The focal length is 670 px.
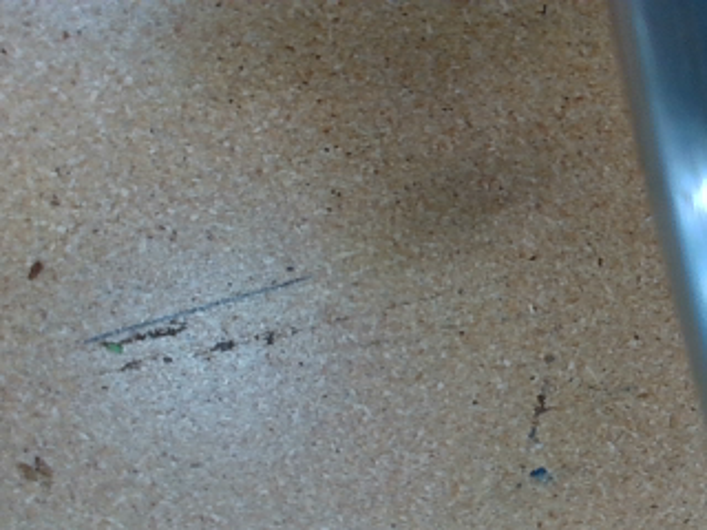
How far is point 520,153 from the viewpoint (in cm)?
20.1

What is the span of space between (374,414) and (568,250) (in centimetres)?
7.7

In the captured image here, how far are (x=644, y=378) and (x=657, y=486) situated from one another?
0.119 feet

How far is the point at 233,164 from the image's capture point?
0.602 ft

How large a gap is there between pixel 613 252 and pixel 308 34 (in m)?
0.112

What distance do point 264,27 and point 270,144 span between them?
31 mm

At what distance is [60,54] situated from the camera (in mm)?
173

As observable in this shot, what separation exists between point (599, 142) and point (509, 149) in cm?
2.9

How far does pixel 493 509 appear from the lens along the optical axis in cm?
20.7

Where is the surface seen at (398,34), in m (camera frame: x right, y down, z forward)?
(0.010, -0.064, 0.190)

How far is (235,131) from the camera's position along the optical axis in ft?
0.601

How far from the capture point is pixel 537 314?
8.10 inches

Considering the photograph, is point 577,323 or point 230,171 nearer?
point 230,171

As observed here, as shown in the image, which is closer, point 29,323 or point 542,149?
point 29,323

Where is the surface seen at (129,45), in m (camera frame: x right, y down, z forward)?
(-0.061, -0.056, 0.176)

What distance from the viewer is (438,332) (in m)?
0.199

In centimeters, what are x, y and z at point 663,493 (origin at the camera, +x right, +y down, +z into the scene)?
(9.7, 7.5, 21.9)

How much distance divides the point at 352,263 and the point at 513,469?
0.081 meters

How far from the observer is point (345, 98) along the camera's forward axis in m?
0.189

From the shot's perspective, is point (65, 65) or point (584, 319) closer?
point (65, 65)

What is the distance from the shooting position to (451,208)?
19.8 centimetres
